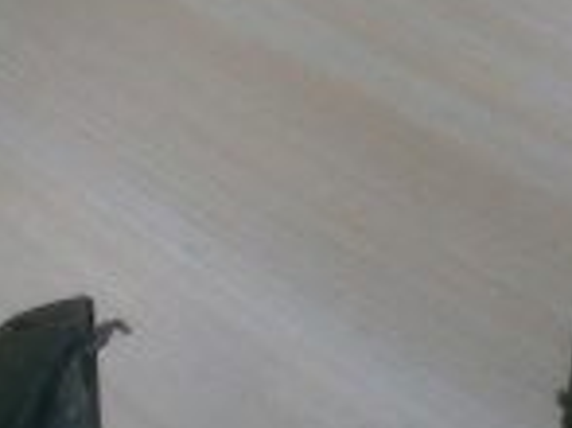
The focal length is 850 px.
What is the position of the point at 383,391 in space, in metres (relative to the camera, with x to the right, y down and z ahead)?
(0.016, 0.030, 0.140)

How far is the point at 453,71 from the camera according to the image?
0.180 meters

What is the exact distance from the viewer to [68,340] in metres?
0.086

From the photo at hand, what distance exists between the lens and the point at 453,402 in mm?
138

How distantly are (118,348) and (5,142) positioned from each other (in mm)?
56

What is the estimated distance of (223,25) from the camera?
0.628 ft

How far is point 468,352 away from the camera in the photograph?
0.144 meters

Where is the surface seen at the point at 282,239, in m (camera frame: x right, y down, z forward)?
(-0.001, 0.005, 0.158)

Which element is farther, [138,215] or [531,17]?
[531,17]

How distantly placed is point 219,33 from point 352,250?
6.3 cm

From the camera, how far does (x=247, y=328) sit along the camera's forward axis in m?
0.148

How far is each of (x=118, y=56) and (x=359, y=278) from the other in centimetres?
7.6

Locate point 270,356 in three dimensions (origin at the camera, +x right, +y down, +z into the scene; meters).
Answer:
(-0.003, 0.025, 0.145)

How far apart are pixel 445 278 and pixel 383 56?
55mm

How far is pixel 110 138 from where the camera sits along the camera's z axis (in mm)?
174

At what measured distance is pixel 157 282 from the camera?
15.4 cm

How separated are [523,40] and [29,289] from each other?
114 mm

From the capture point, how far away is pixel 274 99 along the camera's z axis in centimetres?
17.8

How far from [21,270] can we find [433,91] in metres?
0.090
